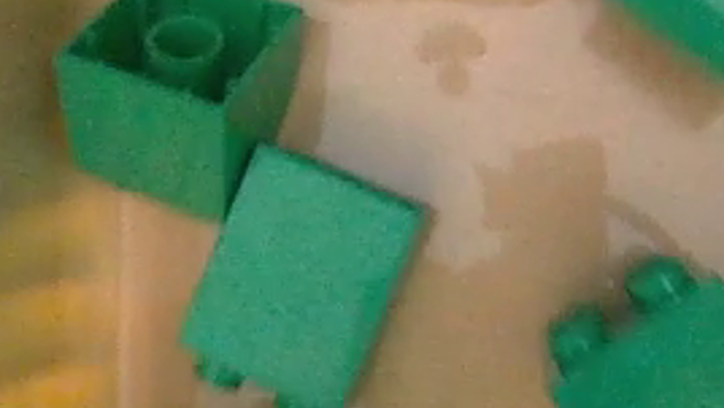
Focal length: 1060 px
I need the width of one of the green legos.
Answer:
1.3 inches
